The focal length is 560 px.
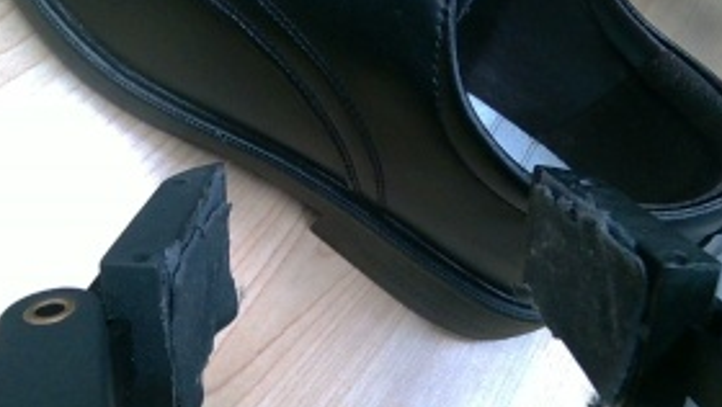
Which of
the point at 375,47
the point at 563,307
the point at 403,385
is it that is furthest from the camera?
the point at 403,385

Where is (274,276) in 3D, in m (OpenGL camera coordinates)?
(-0.028, -0.024, -0.181)

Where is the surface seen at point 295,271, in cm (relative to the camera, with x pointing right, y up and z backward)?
(-2.2, -2.3, -18.4)

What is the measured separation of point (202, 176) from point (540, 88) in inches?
5.39

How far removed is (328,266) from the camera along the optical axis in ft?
0.62

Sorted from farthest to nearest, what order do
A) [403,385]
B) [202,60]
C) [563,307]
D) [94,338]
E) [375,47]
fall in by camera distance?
[403,385]
[202,60]
[375,47]
[563,307]
[94,338]

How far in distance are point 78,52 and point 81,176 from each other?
3.8 cm

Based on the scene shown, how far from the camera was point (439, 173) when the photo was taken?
0.14 m

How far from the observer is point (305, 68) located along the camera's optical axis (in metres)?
0.14

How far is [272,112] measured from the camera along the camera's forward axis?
15.3 cm

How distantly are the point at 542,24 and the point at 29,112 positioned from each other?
161 mm

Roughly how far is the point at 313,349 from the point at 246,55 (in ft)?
0.31

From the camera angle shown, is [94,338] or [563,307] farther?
[563,307]

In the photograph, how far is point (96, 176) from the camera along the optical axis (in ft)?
0.55

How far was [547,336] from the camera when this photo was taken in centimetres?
22.0

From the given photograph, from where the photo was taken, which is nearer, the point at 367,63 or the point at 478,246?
the point at 367,63

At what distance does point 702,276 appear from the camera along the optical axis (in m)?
0.07

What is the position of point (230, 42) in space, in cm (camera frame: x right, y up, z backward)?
(-3.4, 4.2, -14.3)

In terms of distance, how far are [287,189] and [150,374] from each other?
0.11 meters

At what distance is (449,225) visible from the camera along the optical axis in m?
0.15

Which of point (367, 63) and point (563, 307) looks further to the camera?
point (367, 63)

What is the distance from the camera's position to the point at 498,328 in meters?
0.19

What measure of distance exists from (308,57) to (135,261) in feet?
0.27
